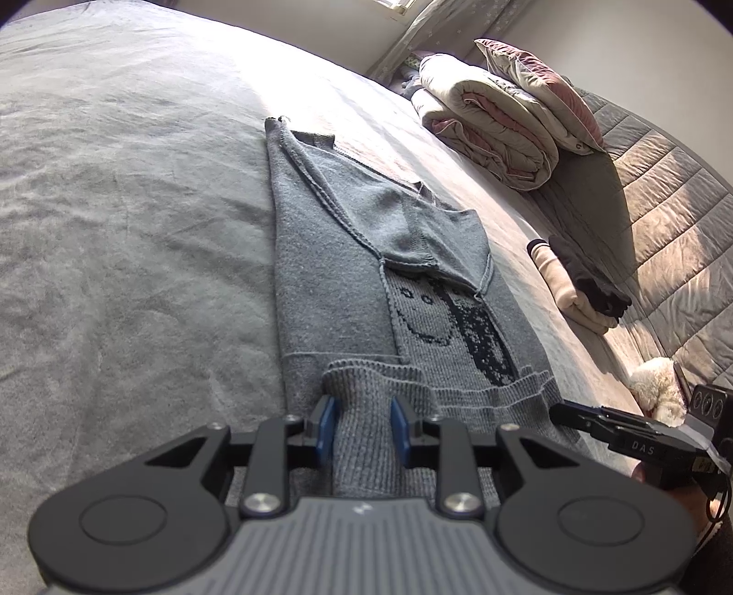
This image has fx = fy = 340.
Under 410 mm from the camera, point 511,226? Yes or no?
Answer: no
Under 70 mm from the camera, point 365,446? Yes or no?
Answer: no
Under 300 mm from the camera, point 155,393? Yes or no?
Answer: yes
Under 700 mm from the camera, point 363,155? Yes or no?
Answer: yes
Under 900 mm from the camera, point 470,206? Yes or no?
Answer: yes
Under 500 mm from the camera, point 491,64? Yes or no?
Answer: no
Does point 144,427 sit beyond the 60 mm mark from the camera? Yes or no?
Answer: yes
